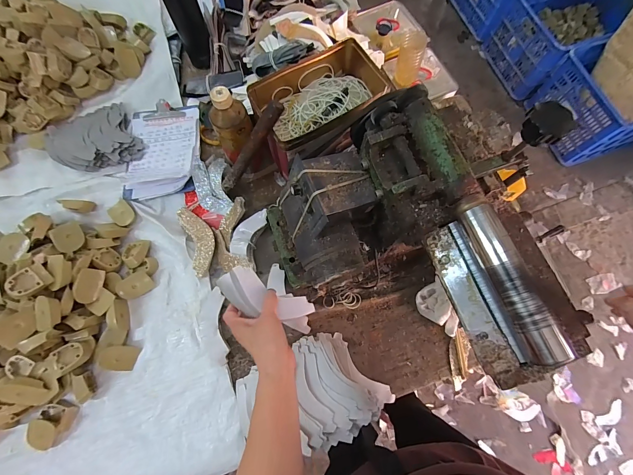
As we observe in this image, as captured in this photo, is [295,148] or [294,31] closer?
[295,148]

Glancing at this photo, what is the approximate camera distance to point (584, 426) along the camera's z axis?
1119 millimetres

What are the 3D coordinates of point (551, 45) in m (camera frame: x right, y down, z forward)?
(1.012, -0.825, 1.254)

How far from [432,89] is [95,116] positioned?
3.776 feet

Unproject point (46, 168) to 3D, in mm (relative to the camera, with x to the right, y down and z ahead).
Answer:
(-573, -146, 619)

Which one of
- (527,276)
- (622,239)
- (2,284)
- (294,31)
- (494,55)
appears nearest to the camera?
(527,276)

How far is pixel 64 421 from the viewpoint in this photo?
47.7cm

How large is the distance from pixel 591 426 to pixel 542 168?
43.11 inches

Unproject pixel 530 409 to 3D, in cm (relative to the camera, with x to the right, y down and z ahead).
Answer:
(82.0, 65.7, 111.6)

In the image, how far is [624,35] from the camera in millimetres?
1156

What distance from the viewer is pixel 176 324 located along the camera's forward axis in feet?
1.73

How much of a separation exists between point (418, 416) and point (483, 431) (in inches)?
25.03

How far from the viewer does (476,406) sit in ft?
3.66

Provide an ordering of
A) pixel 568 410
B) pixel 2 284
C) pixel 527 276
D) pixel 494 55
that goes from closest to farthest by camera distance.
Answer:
pixel 527 276 → pixel 2 284 → pixel 568 410 → pixel 494 55

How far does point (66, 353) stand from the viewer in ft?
1.53

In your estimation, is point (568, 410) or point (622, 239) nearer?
point (568, 410)

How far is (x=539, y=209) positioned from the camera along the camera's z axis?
135.2 cm

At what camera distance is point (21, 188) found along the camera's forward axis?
605 mm

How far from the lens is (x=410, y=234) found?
384 mm

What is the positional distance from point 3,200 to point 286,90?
0.62 metres

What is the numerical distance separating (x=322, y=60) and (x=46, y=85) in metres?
0.60

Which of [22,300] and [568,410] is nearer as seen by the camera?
[22,300]

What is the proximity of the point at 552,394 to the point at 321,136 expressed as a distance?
1351mm
